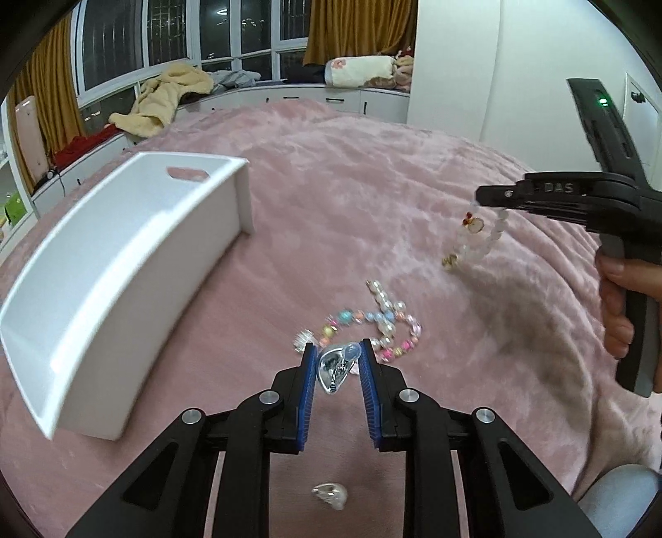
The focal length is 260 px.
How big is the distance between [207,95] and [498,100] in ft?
6.351

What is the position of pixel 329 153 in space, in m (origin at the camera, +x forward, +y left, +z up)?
(0.449, 0.008, 0.257)

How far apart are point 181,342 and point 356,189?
309mm

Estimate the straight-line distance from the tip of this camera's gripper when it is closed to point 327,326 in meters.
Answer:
0.089

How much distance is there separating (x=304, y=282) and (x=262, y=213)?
0.130 meters

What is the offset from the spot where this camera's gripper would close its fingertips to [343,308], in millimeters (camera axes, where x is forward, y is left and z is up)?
(101, -9, 14)

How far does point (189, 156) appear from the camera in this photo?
0.225 m

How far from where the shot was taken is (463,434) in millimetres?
64

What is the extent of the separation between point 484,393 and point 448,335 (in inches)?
2.55

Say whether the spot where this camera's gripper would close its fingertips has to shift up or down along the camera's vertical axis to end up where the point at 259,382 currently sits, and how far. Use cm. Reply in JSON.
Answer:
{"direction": "down", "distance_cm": 4.2}

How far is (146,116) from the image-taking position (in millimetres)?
994

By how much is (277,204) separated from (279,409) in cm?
30.1

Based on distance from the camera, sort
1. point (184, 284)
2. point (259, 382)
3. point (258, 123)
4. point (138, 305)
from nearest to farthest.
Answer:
1. point (138, 305)
2. point (259, 382)
3. point (184, 284)
4. point (258, 123)

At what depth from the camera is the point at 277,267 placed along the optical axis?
258 mm

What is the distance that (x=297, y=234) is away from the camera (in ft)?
0.958

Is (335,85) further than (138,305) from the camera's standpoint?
Yes

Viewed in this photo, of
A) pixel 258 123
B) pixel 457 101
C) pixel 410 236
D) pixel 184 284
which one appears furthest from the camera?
pixel 457 101

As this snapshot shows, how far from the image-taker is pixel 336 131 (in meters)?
0.538

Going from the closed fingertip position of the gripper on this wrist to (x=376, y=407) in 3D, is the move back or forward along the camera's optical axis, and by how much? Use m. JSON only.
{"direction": "back", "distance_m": 0.052}

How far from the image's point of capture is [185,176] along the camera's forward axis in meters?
0.260

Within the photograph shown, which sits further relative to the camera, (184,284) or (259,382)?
(184,284)

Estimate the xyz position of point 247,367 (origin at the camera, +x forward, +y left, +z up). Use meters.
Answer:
(0.192, 0.071, -0.067)

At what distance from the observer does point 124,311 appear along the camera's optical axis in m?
0.131

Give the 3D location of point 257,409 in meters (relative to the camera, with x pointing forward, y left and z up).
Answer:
(0.072, 0.024, -0.039)

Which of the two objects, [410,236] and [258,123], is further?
[258,123]

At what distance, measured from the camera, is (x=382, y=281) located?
0.254 metres

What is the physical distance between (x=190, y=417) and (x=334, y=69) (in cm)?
181.3
